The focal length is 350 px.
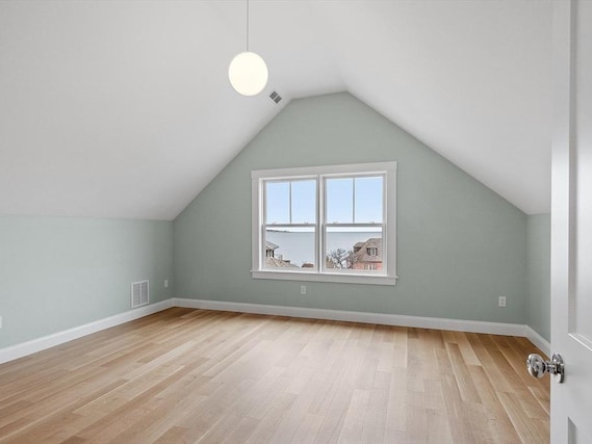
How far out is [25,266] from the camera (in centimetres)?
346

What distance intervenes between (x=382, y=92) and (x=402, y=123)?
0.66 meters

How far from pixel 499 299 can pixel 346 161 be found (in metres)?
2.54

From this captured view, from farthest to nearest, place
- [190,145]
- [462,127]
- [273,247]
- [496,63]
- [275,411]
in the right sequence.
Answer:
[273,247] > [190,145] > [462,127] > [275,411] > [496,63]

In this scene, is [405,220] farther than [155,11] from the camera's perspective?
Yes

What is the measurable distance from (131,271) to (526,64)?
4.87 m

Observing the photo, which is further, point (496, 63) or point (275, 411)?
point (275, 411)

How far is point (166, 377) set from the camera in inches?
116

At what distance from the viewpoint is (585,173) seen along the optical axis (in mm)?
753

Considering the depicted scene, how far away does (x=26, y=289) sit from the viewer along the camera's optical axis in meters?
3.47

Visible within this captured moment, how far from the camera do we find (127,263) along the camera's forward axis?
475 centimetres

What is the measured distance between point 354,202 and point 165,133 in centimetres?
256

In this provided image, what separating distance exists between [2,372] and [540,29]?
14.8 feet

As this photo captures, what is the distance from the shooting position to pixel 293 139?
4992mm

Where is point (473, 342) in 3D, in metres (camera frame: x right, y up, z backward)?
(1.97, -1.34, -3.86)

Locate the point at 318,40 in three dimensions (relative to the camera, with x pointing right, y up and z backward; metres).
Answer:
(0.23, 1.83, -3.48)

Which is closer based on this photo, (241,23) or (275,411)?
(275,411)

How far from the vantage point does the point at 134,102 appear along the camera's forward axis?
3.29m

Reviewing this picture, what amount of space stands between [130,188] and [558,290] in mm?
4386

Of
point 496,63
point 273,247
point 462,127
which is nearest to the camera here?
point 496,63

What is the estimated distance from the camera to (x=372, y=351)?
3.55 metres

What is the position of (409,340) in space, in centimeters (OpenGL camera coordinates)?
(128, -134, -391)

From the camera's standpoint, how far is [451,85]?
2.60 meters
